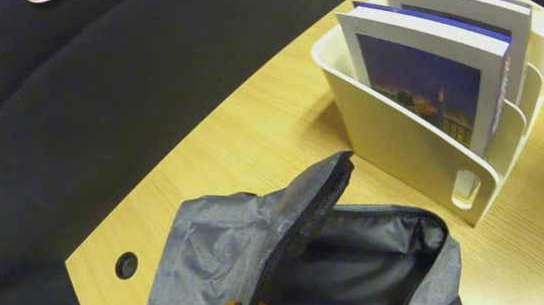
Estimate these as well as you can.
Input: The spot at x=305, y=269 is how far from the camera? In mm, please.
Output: The camera is 366 mm from the spot at x=305, y=269.
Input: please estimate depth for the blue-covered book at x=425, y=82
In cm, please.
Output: Approximately 26.5 cm.
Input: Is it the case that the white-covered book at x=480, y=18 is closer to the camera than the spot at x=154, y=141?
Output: Yep
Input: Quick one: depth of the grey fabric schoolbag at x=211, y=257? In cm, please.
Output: Estimated at 39.8 cm.
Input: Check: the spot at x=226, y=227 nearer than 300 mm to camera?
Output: Nope
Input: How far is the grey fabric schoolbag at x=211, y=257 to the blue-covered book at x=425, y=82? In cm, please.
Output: About 34.9 cm apart.
